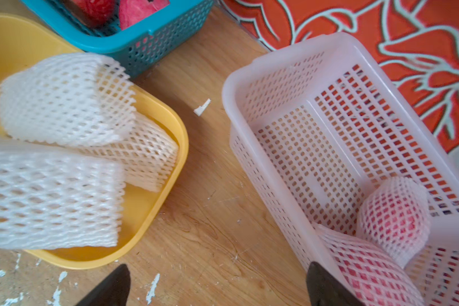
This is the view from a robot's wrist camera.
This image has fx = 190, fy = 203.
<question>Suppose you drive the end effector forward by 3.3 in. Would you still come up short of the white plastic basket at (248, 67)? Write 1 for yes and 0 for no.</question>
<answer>1</answer>
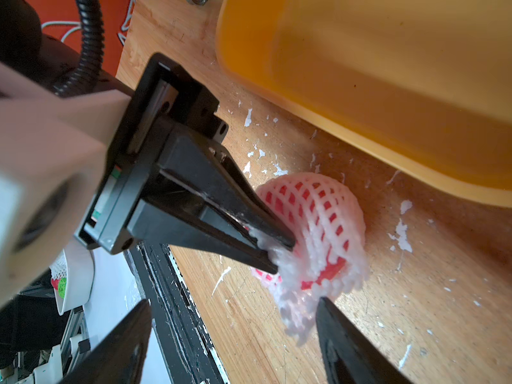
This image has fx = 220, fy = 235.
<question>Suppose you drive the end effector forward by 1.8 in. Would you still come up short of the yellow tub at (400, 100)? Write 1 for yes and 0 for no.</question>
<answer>1</answer>
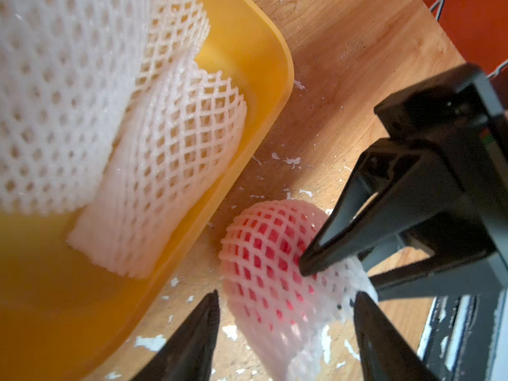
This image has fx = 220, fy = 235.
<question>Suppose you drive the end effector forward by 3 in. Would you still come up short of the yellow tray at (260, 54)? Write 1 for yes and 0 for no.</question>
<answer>1</answer>
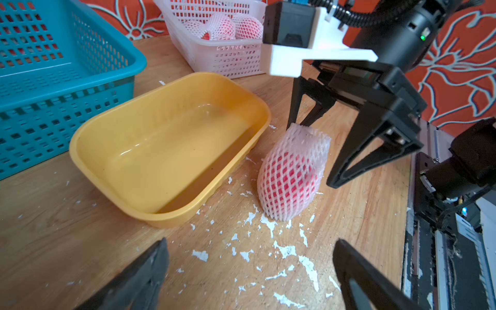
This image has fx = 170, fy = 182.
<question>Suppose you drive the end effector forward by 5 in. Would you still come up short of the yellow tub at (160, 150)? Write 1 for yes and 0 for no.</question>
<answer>1</answer>
